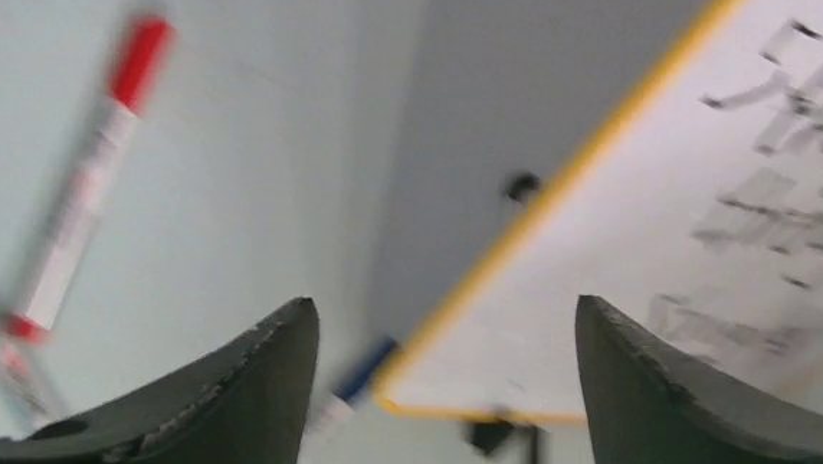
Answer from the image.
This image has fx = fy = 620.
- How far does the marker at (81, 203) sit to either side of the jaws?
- 14.8 centimeters to the left, approximately.
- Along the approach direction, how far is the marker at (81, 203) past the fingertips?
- 8.9 centimeters more.
